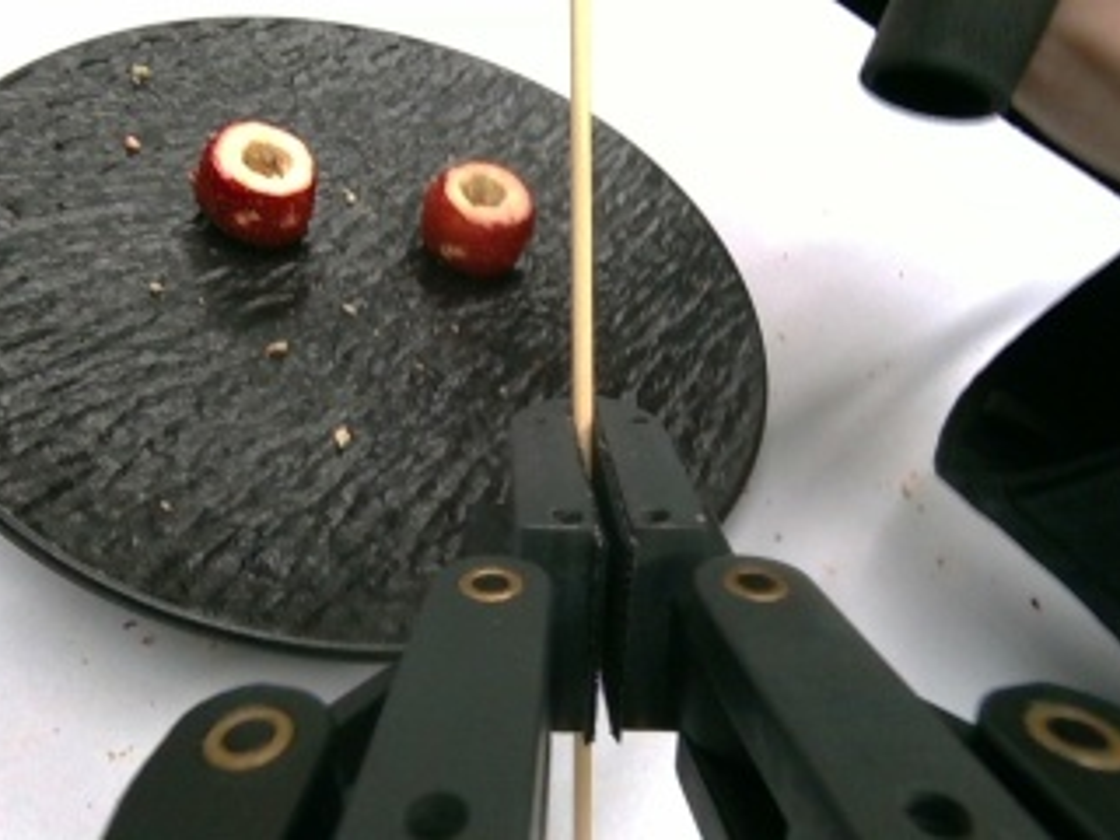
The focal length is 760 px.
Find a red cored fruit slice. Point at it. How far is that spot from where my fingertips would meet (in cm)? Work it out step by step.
Where the fingertips would meet: pixel (565, 470), depth ~ 11.4 cm
Red cored fruit slice: pixel (257, 166), depth ~ 19.5 cm
Forward = object depth - fingertip depth = 19.5 - 11.4 = 8.1 cm
Right of the fingertips ~ -7.2 cm
Down from the fingertips ~ -7.3 cm
Straight-line distance = sqrt(forward**2 + right**2 + down**2) = sqrt(8.1**2 + (-7.2)**2 + (-7.3)**2) = 13.1 cm
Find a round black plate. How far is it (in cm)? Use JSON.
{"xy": [82, 320], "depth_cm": 16.2}
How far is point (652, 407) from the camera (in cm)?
19.2
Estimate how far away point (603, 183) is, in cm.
24.1
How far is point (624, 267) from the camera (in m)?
0.224
